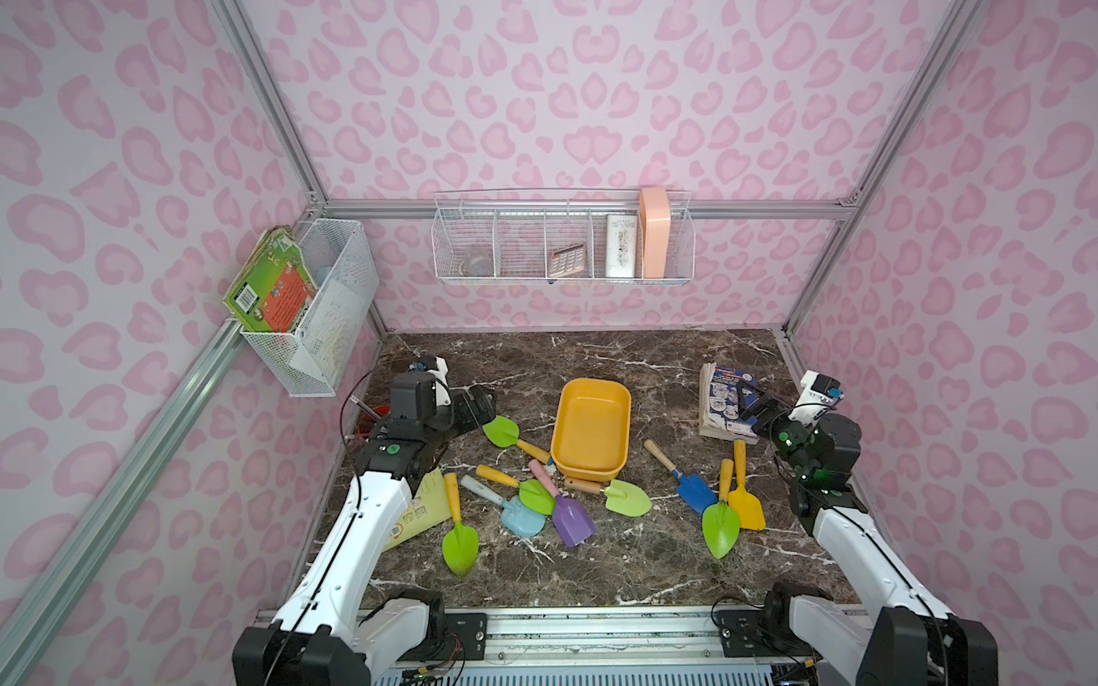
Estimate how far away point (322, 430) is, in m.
1.000
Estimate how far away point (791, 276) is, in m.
1.145
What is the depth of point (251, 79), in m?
0.757
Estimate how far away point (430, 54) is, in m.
0.769
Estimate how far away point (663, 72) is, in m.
0.799
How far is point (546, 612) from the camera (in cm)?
78.1
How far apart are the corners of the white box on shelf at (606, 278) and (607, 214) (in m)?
0.138
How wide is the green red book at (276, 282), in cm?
15.5
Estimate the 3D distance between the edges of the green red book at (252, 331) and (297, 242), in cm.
18.3
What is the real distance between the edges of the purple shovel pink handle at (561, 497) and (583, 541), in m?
0.095
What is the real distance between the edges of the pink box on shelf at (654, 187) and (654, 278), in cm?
18.4
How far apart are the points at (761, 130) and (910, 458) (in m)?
0.729
